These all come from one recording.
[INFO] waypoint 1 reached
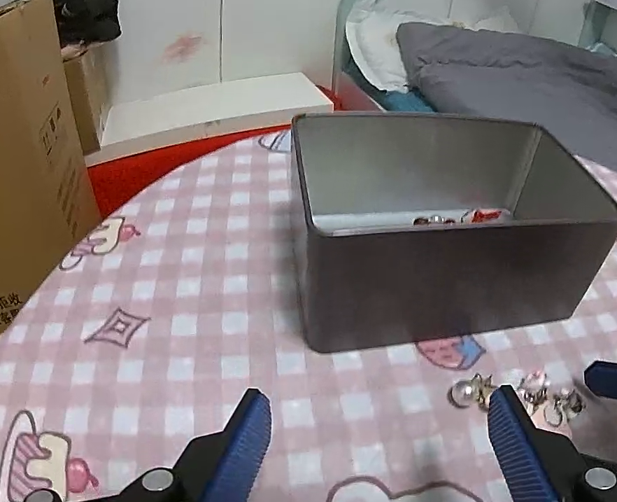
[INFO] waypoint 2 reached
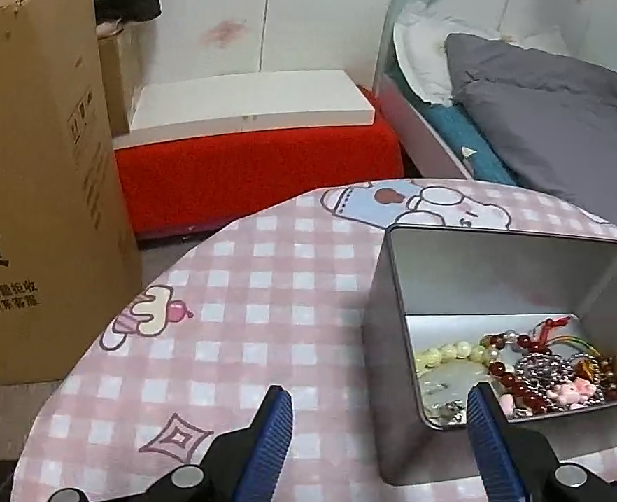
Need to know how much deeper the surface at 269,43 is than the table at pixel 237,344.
1.00m.

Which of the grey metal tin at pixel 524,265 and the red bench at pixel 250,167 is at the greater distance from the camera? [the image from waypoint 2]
The red bench.

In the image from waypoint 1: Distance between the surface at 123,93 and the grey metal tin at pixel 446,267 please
1.33m.

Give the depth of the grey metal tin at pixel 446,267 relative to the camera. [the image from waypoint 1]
0.16m.

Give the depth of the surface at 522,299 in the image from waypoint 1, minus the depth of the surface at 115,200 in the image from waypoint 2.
-0.73m.

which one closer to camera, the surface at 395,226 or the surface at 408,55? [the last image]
The surface at 395,226.

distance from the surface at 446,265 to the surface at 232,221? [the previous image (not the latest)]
0.14m.

